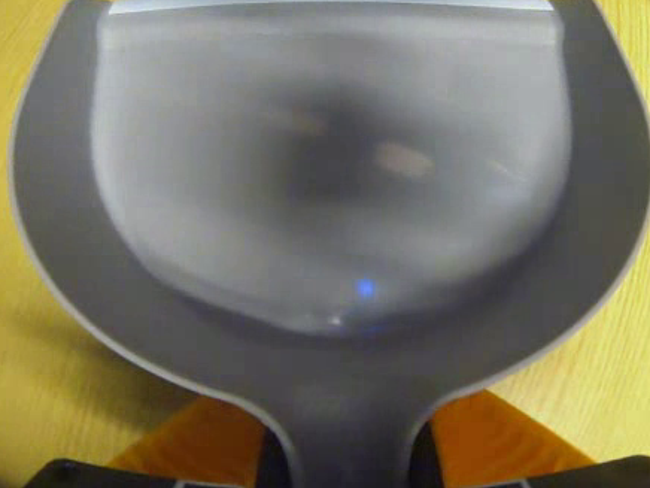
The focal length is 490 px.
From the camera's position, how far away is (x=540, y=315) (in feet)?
0.425

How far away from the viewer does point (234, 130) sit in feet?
0.515

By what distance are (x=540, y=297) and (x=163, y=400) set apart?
0.411 feet

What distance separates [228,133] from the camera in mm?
157

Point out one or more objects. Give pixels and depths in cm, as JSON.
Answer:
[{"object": "grey dustpan", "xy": [331, 170], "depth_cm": 15.5}]

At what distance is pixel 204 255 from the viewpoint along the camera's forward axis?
154mm

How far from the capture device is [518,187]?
152 mm

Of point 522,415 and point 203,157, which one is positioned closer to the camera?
point 522,415

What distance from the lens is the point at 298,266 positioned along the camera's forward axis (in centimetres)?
15.3

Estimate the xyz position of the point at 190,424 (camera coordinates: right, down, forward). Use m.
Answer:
(-0.035, 0.056, 0.115)

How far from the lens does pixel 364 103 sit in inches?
6.14

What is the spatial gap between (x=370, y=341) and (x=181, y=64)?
0.418 feet

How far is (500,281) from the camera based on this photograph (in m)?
0.149

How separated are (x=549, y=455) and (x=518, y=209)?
0.093m

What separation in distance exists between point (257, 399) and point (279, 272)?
0.159 feet

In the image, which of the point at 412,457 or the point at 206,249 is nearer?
the point at 412,457

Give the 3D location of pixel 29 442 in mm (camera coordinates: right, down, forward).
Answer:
(-112, 93, 143)
